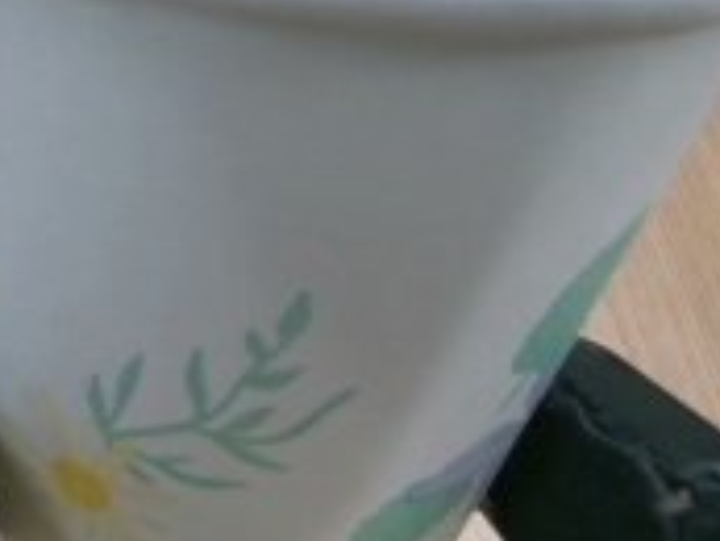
Estimate the true distance between the point at <52, 230> and the paper cup at <322, 218>. Report lengths in centimetres. Leave out the unit.
=> 1.8
Depth estimate for the point at <31, 347>, please. Report lengths in centimetres. Leave out the unit.
=> 6.3
In the actual world, the point at <351, 501> is how far from the point at <85, 401>? Report lengths in centimetres. Leave out the unit.
=> 2.2
What's the distance from my viewpoint to the paper cup at <322, 218>? Report lengths in centimetres. Leave out the unit.
=> 5.1
